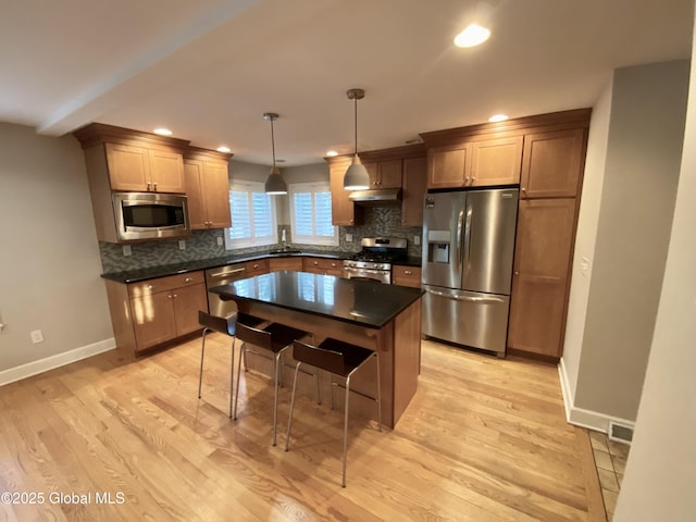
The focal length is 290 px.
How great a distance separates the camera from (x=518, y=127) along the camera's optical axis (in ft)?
8.98

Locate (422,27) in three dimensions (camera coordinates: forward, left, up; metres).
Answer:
(1.38, -0.36, 1.11)

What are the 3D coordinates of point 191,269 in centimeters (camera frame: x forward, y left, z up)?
(351, 189, -10)

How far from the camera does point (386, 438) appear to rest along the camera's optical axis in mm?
2006

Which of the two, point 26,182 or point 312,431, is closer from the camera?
point 312,431

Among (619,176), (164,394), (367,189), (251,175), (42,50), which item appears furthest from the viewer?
(251,175)

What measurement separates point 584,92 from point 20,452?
15.2 feet

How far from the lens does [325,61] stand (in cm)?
168

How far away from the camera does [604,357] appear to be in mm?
2006

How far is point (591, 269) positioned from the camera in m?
1.98

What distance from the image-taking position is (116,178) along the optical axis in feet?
9.55

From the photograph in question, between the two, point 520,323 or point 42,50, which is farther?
point 520,323

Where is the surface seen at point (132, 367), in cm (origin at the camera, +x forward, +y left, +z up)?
(299, 223, -109)

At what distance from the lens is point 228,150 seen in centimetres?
388

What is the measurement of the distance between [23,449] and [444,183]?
4.04m

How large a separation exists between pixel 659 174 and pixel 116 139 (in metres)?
4.36

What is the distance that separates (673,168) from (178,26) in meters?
2.81

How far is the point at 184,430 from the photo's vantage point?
2.09 meters

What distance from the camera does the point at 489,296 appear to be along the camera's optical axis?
3.02 m

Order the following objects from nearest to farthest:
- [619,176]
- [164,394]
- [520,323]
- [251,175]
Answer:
1. [619,176]
2. [164,394]
3. [520,323]
4. [251,175]

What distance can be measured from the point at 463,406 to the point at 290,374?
148cm

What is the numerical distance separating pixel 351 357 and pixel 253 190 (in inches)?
153
